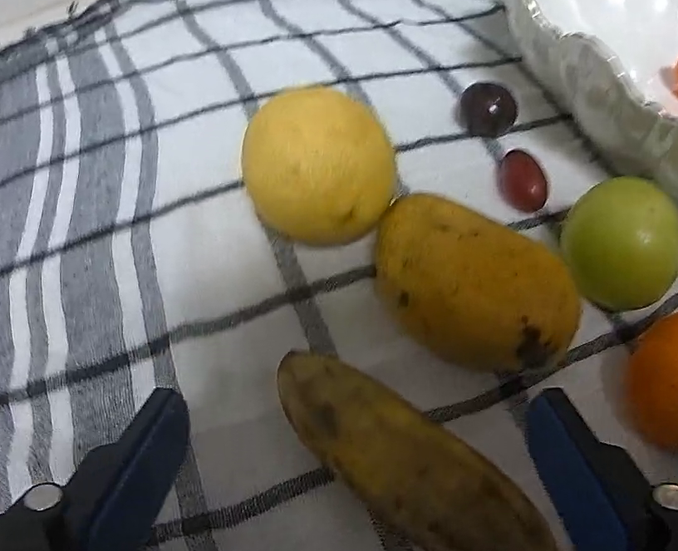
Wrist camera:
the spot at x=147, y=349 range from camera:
16.4 cm
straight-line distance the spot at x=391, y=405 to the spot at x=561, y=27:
27.9 cm
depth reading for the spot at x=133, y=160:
22.2 cm
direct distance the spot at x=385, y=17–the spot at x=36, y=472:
32.2 cm
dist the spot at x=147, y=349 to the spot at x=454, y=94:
19.9 cm
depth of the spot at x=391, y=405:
12.9 cm
